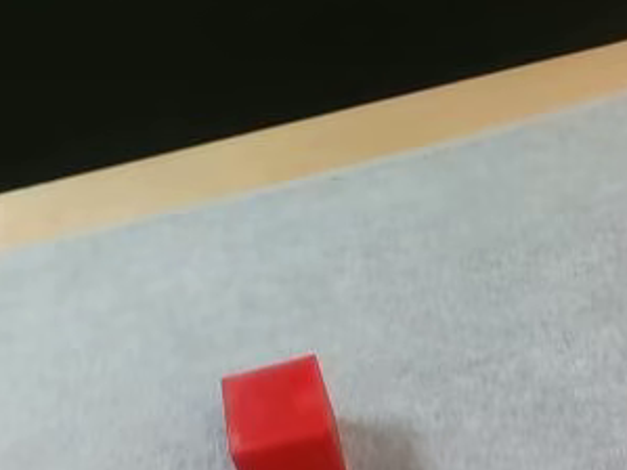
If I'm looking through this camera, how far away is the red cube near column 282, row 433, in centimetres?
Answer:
Approx. 46.2 centimetres
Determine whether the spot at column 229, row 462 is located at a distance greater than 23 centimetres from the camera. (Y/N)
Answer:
Y
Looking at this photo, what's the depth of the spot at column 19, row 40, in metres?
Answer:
Approx. 0.862 metres
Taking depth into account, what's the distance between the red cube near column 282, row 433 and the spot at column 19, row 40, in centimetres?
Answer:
Approx. 48.5 centimetres
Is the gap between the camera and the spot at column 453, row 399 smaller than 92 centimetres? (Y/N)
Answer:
Y
